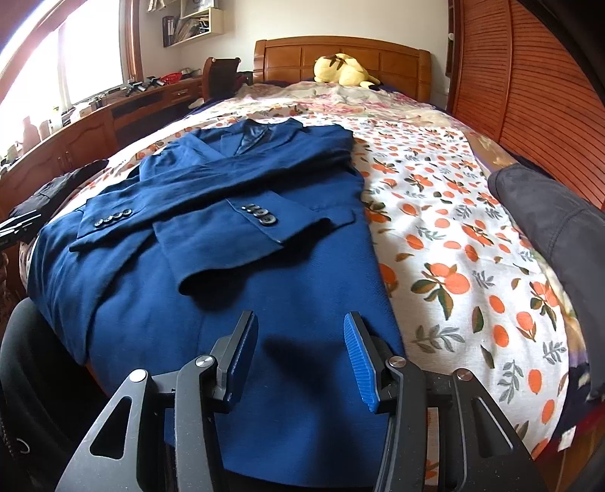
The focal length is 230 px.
In the actual world, the spot at (206,262) is how far from the blue jacket at (242,265)?
0.025 m

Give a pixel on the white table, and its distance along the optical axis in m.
This photo doesn't show any white table.

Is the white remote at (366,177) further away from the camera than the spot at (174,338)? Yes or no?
The camera can't see the white remote from here.

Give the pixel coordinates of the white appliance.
I don't see the white appliance anywhere in the frame.

